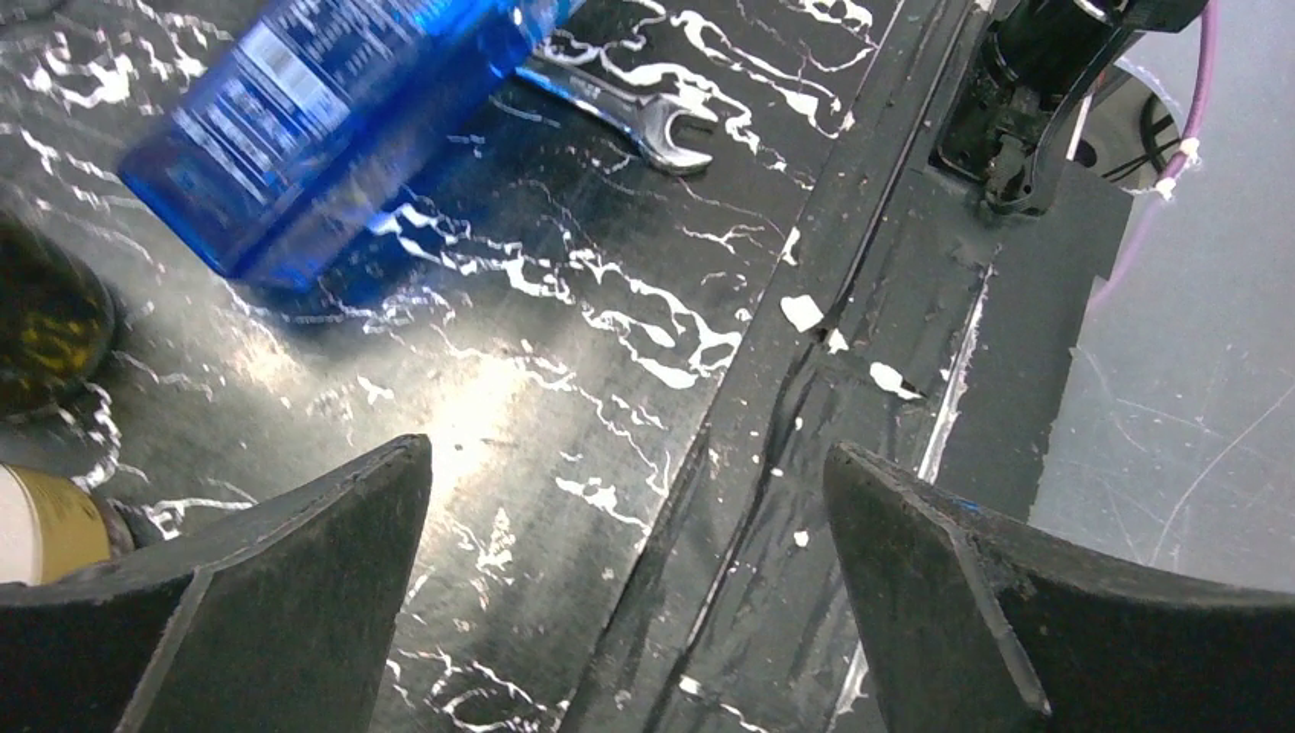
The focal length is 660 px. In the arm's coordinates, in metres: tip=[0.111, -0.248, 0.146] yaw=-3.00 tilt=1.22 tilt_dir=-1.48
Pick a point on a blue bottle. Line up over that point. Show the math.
Blue bottle: at (326, 107)
Going straight down, the gripper lands at: (579, 521)
Gap right in the picture ≈ -0.101 m
Gap up in the picture ≈ 0.134 m
Picture right, in the arm's axes = (cos(yaw), sin(yaw)) = (cos(-3.00), sin(-3.00)) = (-0.990, -0.141)
Picture up, in the arm's axes = (-sin(yaw), cos(yaw)) = (0.141, -0.990)
Move = gap right × picture right + gap up × picture up = -0.101 × (-0.990, -0.141) + 0.134 × (0.141, -0.990) = (0.119, -0.118) m
Goal = tip + move = (0.111, -0.248) + (0.119, -0.118) = (0.230, -0.366) m
Distance to move = √(0.119² + (-0.118)²) = 0.168 m
Lined up to begin with (within 0.02 m)? 0.168 ≥ 0.02, so no
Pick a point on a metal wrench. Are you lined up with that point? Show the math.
Metal wrench: at (640, 115)
Going straight down, the gripper lands at: (579, 521)
Gap right in the picture ≈ 0.024 m
Gap up in the picture ≈ 0.204 m
Picture right, in the arm's axes = (cos(yaw), sin(yaw)) = (cos(-3.00), sin(-3.00)) = (-0.990, -0.141)
Picture up, in the arm's axes = (-sin(yaw), cos(yaw)) = (0.141, -0.990)
Move = gap right × picture right + gap up × picture up = 0.024 × (-0.990, -0.141) + 0.204 × (0.141, -0.990) = (0.005, -0.205) m
Goal = tip + move = (0.111, -0.248) + (0.005, -0.205) = (0.116, -0.453) m
Distance to move = √(0.005² + (-0.205)²) = 0.205 m
Lined up (within 0.02 m)? 0.205 ≥ 0.02, so no
